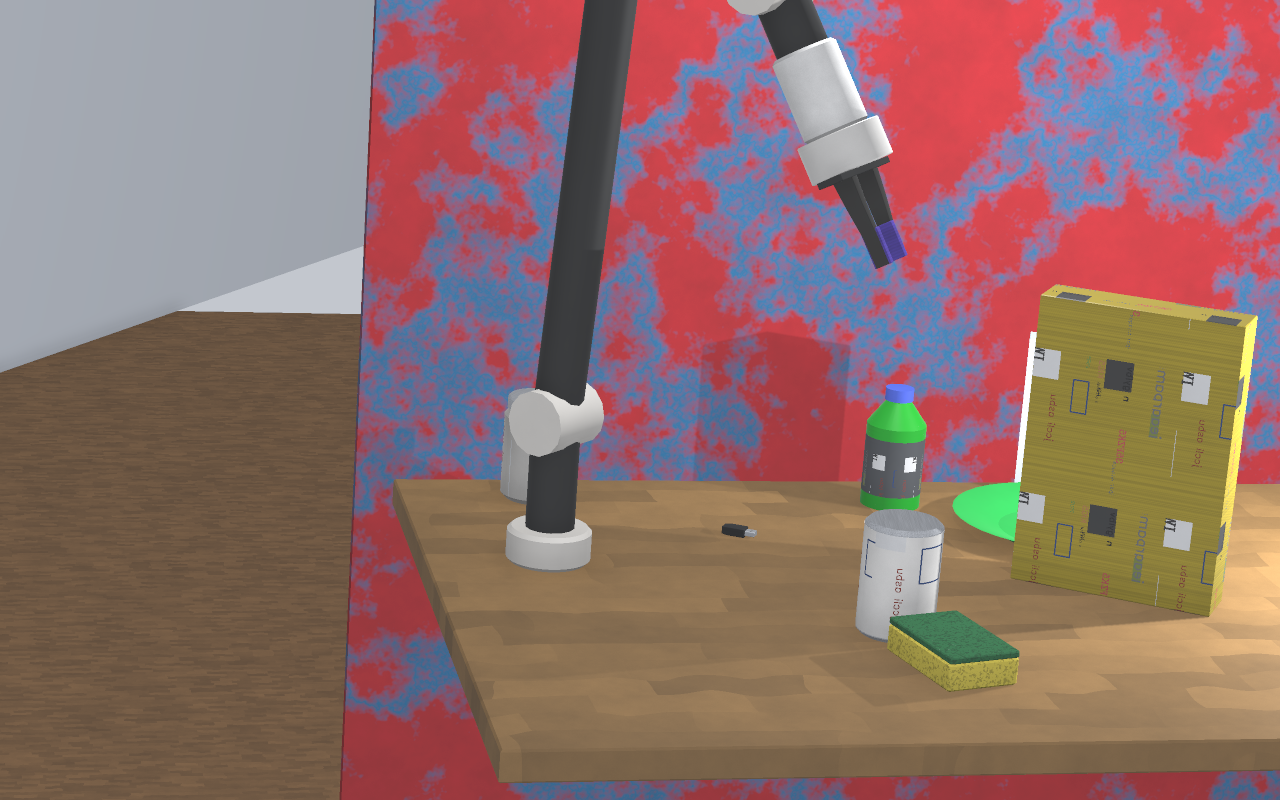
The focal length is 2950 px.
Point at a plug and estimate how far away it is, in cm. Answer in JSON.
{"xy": [738, 530], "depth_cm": 299.9}
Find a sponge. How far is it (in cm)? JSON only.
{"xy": [953, 650], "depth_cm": 262.7}
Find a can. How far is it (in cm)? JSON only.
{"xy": [898, 569], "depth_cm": 270.4}
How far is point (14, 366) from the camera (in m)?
6.746
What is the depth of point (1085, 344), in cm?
284.9
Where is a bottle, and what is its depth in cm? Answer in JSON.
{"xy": [894, 452], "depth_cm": 310.2}
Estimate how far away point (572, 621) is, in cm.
272.7
